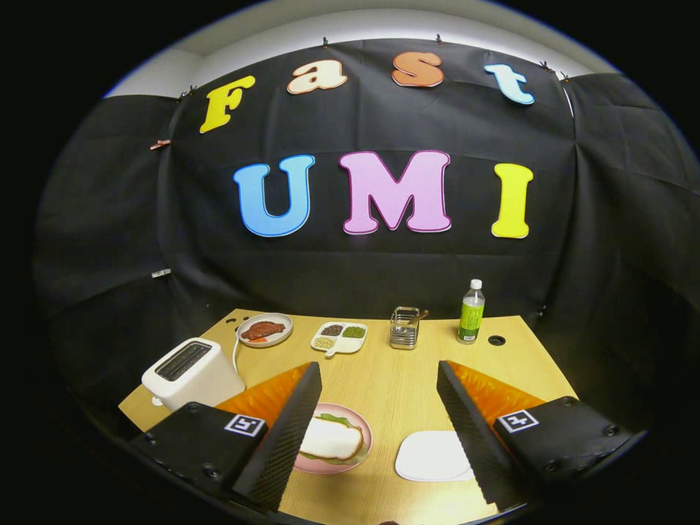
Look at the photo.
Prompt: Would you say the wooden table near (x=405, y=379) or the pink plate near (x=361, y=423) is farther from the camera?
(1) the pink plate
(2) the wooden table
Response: 2

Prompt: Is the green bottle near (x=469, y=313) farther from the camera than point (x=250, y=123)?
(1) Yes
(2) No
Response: 2

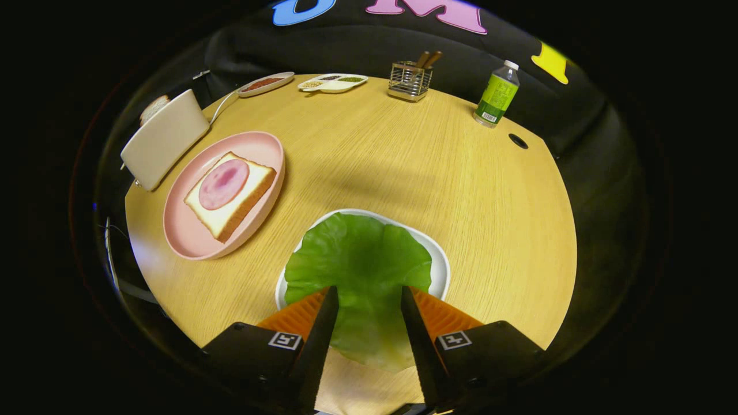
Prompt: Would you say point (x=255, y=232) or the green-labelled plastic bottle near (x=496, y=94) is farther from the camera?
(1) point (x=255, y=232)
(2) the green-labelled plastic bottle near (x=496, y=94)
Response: 2

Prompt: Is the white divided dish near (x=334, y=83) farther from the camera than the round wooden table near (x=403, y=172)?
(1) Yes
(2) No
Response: 1

